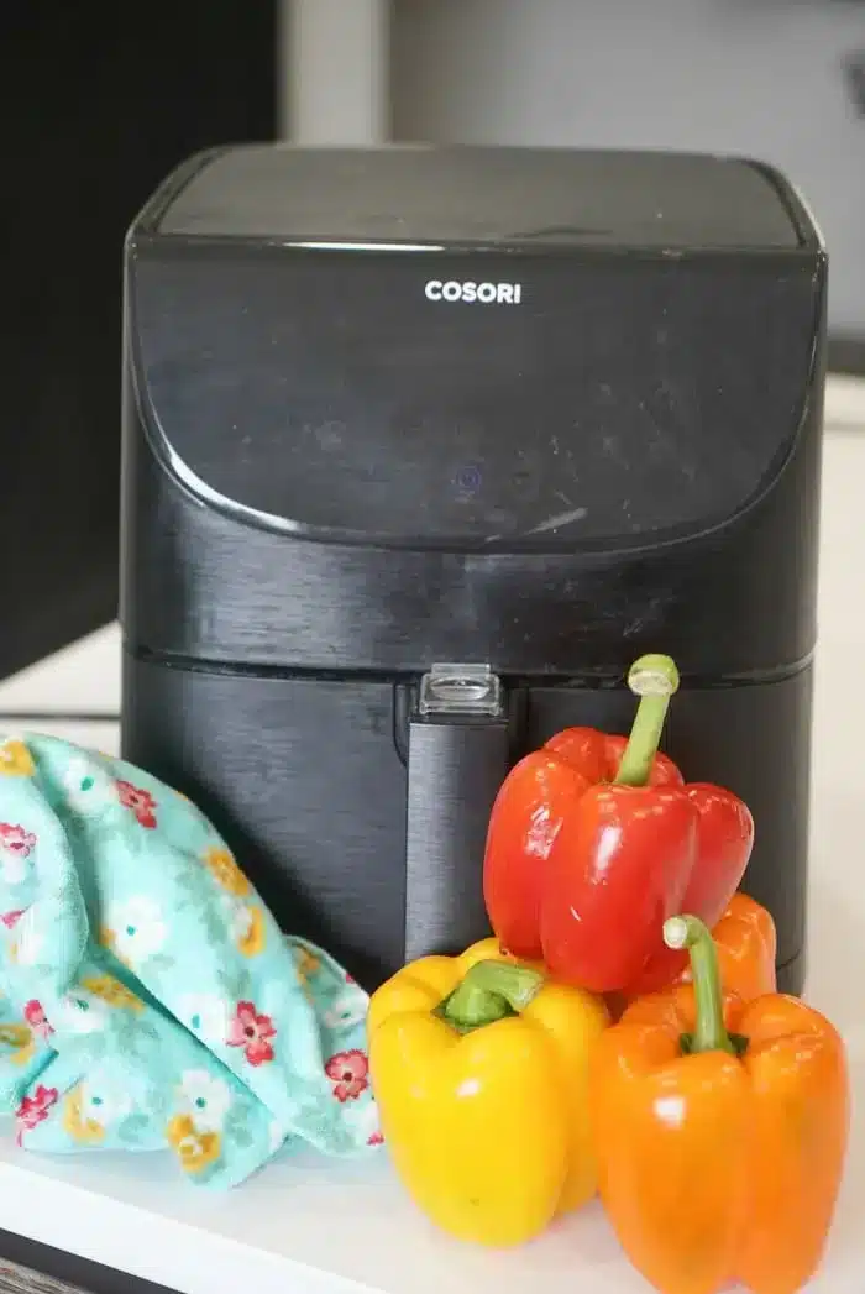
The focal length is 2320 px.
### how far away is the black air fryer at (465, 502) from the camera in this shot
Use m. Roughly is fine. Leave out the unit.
0.86

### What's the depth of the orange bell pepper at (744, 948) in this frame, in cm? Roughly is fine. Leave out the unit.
84

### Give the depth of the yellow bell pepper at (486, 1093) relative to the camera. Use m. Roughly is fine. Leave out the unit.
0.76

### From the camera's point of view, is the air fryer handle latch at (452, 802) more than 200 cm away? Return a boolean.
False

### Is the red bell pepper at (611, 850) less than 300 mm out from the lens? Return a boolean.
False

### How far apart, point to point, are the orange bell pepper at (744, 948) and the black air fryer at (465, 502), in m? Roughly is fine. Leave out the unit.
0.19

